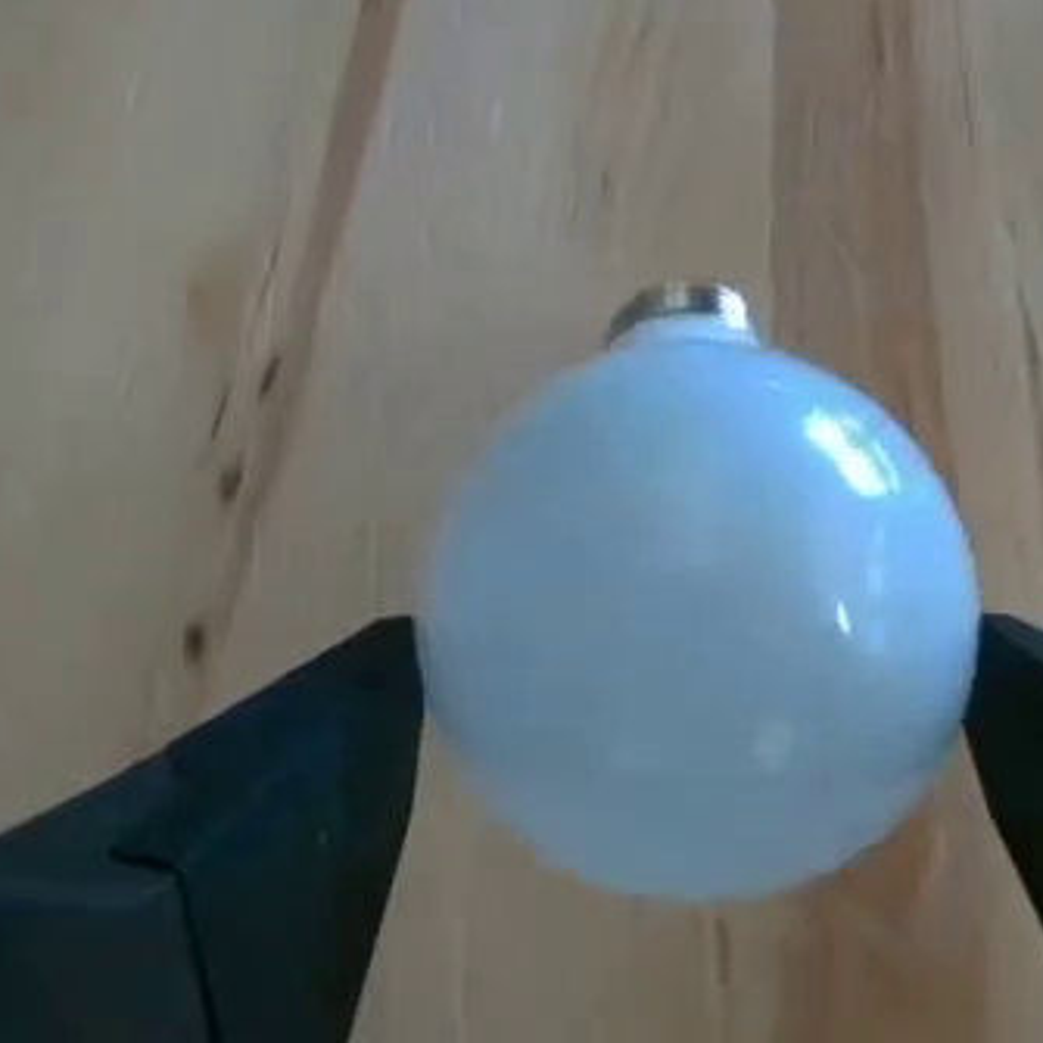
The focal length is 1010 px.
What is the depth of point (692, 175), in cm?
19.3
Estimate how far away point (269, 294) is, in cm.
18.7
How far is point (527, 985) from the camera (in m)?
0.13
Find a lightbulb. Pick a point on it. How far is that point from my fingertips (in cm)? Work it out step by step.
Where the fingertips would meet: at (696, 656), depth ≈ 10.9 cm
Lightbulb: at (698, 611), depth ≈ 8.7 cm
Forward = object depth - fingertip depth = 8.7 - 10.9 = -2.2 cm
Right of the fingertips ≈ -0.2 cm
Down from the fingertips ≈ -0.8 cm
Distance = sqrt(forward^2 + right^2 + down^2) = sqrt((-2.2)^2 + (-0.2)^2 + (-0.8)^2) = 2.3 cm
